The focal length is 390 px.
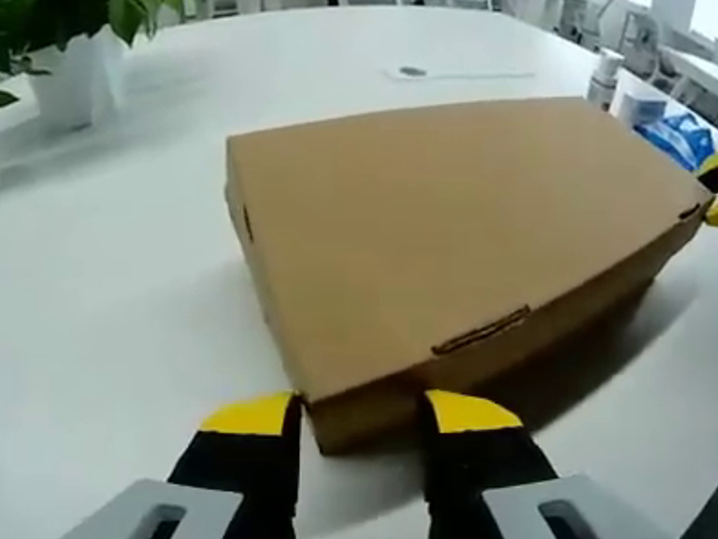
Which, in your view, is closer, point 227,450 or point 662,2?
point 227,450

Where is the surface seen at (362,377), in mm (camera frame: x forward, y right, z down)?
(111, 1, 32)

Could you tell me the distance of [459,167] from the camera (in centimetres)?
18.1

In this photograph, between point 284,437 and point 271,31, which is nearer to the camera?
point 284,437

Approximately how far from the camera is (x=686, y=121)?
1.214ft

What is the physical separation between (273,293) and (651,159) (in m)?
0.261

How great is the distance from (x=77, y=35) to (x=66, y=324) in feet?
1.099

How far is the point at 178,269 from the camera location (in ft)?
0.824

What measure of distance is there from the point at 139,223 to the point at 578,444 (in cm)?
34.5

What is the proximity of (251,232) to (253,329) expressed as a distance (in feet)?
0.295

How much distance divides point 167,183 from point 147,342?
0.169 metres

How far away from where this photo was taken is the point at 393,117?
21.0cm

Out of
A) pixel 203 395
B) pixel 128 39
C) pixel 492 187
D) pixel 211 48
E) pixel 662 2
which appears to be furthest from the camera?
pixel 662 2

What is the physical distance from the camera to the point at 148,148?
0.358 meters

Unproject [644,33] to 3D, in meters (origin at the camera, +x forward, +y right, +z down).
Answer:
(3.100, 3.527, -2.756)

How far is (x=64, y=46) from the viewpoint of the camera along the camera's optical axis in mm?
285

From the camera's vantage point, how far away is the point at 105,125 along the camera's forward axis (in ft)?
1.305

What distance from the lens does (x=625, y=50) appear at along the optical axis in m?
3.424

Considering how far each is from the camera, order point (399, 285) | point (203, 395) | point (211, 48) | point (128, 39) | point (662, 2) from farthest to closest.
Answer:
point (662, 2) > point (211, 48) > point (128, 39) > point (203, 395) > point (399, 285)

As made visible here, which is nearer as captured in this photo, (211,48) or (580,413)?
(580,413)

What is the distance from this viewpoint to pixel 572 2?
10.919 ft

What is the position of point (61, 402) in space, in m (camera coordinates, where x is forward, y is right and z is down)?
(0.173, -0.179, 0.087)

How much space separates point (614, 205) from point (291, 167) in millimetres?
168
